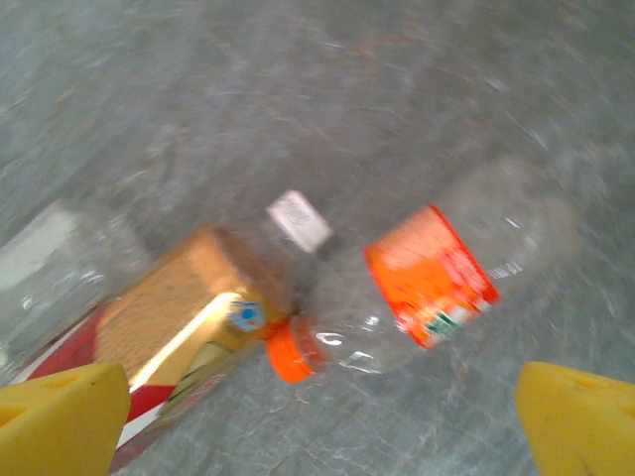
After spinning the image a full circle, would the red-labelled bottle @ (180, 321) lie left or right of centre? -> left
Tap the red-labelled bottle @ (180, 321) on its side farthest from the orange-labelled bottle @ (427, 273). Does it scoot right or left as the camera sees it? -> right
